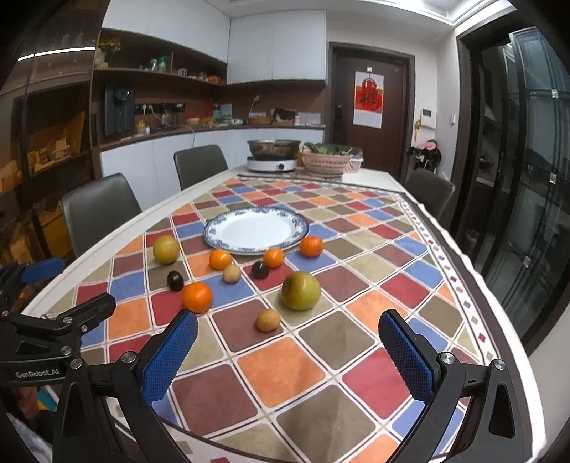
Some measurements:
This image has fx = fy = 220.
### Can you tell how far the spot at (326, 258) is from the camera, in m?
0.379 m.

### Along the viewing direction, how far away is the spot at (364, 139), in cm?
222.4 cm.

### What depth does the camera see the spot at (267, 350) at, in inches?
8.6 in.

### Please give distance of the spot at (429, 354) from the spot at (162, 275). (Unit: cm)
36.5 cm.

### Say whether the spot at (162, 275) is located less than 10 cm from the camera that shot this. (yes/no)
No.

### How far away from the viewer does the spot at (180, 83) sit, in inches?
56.0 in.

